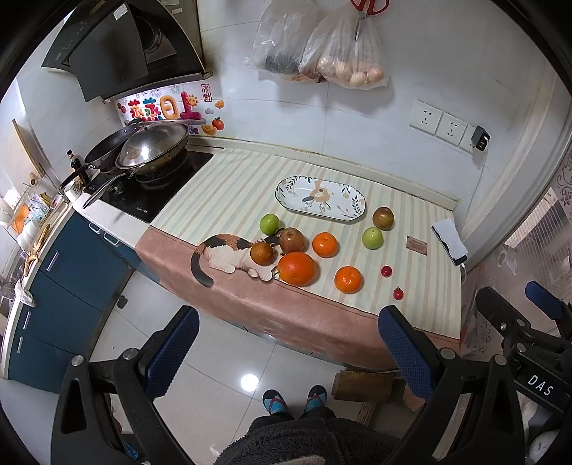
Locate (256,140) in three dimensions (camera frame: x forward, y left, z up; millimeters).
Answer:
(803, 122, 408)

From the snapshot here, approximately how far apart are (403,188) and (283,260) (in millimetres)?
539

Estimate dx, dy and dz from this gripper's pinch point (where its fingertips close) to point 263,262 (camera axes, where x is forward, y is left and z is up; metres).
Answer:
(0.397, 0.057, -0.014)

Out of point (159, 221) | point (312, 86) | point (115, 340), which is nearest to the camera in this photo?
point (312, 86)

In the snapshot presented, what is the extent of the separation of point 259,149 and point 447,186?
29.05 inches

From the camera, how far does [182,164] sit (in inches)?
29.09

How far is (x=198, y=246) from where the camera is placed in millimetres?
581

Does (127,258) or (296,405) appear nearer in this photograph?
(296,405)

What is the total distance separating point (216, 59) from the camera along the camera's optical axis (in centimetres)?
54.0

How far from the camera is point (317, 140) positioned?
713 millimetres

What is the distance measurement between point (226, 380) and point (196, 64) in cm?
143.4

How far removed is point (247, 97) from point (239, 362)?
49.76 inches

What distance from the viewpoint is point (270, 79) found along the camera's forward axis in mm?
572

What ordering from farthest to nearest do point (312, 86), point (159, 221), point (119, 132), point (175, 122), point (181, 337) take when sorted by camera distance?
point (119, 132)
point (175, 122)
point (159, 221)
point (312, 86)
point (181, 337)

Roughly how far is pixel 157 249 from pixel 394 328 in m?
0.655

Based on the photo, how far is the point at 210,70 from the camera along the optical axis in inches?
22.95

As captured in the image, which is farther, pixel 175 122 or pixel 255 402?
pixel 255 402

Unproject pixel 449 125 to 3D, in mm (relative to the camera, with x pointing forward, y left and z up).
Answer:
(453, -482, 348)

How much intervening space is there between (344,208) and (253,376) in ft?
3.227

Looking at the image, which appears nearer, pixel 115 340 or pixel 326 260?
pixel 326 260

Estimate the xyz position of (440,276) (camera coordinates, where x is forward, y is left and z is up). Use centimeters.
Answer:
(51.9, -44.5, -9.8)

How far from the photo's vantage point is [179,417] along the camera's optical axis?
83.8cm

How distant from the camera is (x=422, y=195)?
0.690 m

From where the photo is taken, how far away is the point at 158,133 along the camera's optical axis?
64.1cm

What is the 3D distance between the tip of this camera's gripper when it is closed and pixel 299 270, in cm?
34.9

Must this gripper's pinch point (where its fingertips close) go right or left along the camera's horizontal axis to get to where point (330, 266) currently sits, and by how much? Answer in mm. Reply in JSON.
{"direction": "right", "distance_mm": 108}

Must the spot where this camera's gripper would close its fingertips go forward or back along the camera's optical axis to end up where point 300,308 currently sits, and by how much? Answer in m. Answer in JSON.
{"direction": "forward", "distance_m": 0.352}
